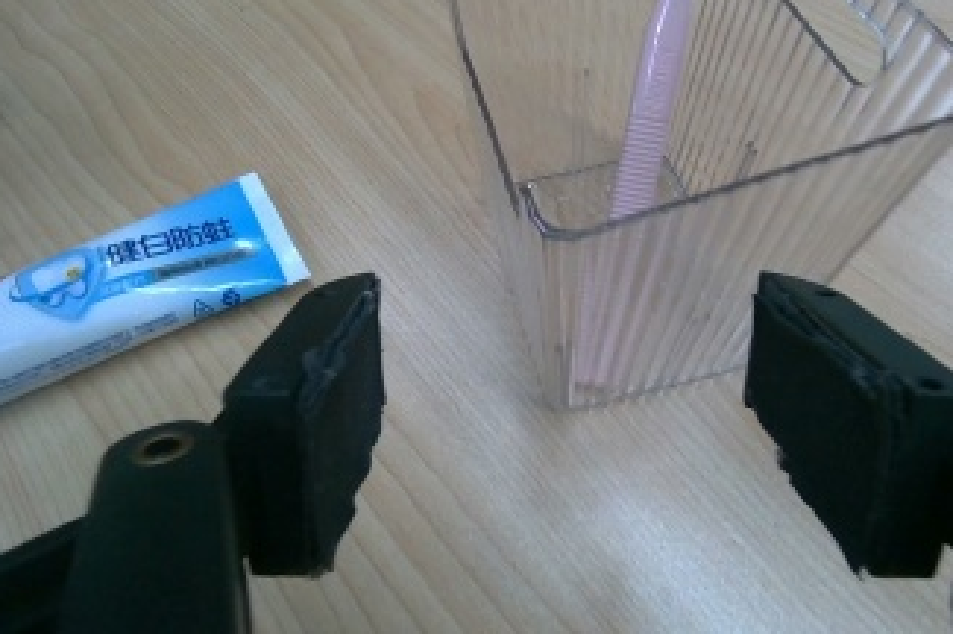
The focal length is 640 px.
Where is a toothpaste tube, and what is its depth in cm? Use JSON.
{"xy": [200, 259], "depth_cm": 23.1}
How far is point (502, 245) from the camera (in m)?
0.22
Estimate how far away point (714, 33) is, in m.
0.21
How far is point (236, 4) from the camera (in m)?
0.34
